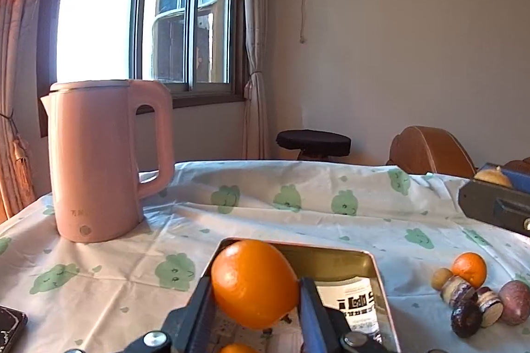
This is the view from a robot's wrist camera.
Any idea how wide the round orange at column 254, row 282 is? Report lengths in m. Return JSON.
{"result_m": 0.033}
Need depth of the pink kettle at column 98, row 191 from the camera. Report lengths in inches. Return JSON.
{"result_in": 12.7}
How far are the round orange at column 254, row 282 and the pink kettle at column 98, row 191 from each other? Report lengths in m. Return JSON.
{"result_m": 0.303}
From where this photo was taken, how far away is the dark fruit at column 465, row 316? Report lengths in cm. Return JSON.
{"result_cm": 19.3}
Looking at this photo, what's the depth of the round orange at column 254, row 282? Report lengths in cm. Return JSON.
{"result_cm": 10.5}
